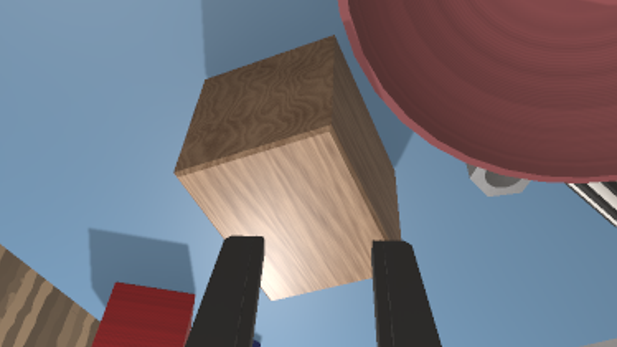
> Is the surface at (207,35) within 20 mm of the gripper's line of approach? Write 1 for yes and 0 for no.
0
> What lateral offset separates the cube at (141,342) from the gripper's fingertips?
left 97 mm
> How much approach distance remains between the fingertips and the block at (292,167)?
76 mm
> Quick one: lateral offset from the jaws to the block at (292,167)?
left 11 mm
